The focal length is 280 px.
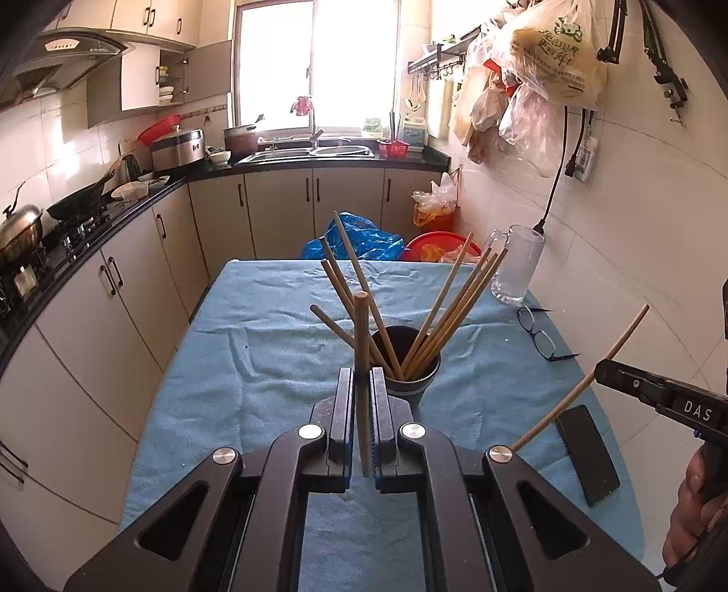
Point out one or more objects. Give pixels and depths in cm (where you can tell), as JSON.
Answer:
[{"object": "black phone", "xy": [589, 455]}, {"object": "single chopstick", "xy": [361, 345], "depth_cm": 11.0}, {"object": "blue cloth", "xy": [255, 364], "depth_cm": 38.3}, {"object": "dark cup", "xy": [412, 387], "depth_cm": 26.8}]

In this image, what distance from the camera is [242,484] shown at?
0.061 meters

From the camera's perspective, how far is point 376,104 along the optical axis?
1558 mm

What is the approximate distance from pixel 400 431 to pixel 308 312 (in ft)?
1.361

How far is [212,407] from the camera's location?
317mm

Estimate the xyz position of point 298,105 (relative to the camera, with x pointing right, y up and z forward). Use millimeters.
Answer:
(-368, 1148, 1299)

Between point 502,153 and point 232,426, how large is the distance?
106.7 centimetres

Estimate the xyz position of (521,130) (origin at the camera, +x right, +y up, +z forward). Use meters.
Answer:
(0.406, 0.442, 0.526)

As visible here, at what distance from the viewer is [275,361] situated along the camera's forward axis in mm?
389

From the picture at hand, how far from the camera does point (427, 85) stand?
1.328 metres

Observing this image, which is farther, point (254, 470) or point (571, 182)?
point (571, 182)

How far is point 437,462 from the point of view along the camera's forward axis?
64 mm

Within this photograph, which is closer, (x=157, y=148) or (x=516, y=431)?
(x=516, y=431)

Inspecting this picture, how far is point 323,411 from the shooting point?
9.2 cm

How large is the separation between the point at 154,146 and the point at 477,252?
5.523 ft

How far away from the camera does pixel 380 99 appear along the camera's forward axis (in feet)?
5.037

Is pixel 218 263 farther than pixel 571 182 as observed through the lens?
Yes

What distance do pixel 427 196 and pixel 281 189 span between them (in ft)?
2.419
